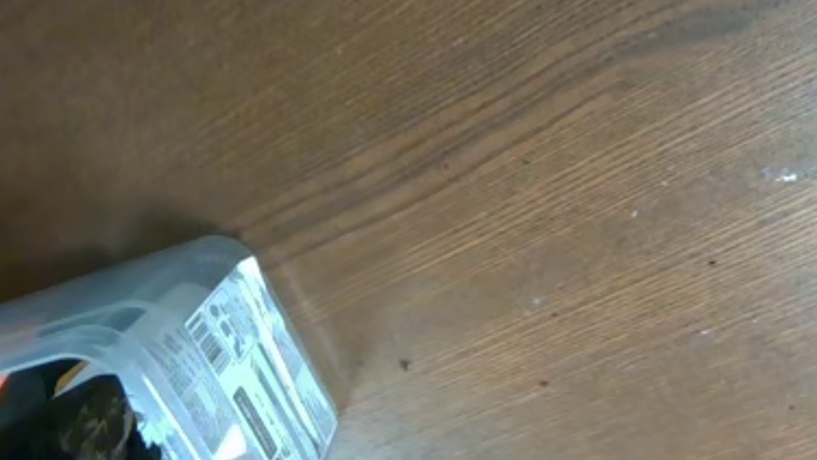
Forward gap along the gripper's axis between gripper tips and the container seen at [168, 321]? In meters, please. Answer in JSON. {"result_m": 0.119}
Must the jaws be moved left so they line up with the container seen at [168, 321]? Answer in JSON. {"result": true}
